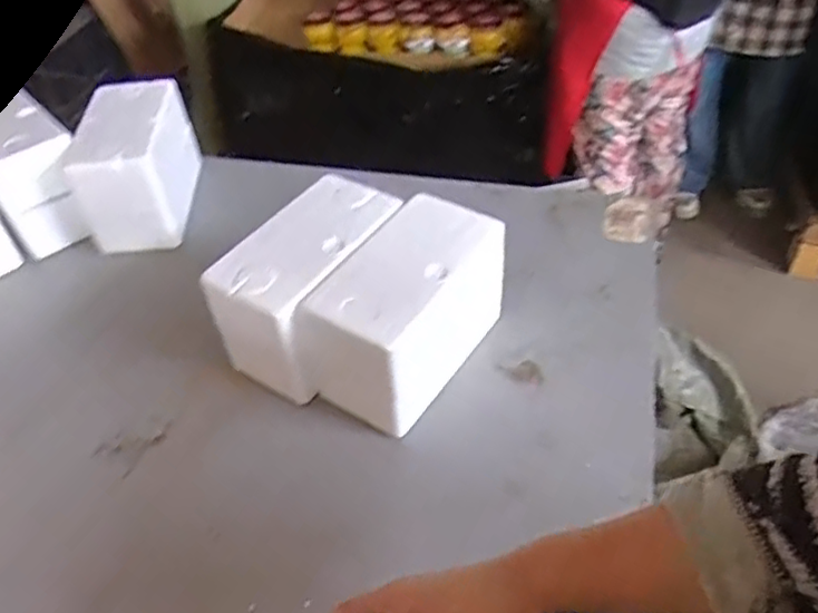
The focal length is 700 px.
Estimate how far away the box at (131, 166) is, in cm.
105.6
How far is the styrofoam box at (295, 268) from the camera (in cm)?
82.0
